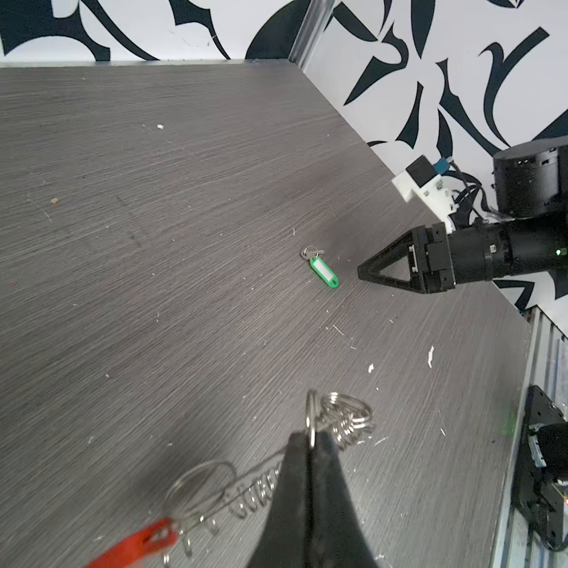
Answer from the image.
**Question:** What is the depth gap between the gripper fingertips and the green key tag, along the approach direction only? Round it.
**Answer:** Close to 33 centimeters.

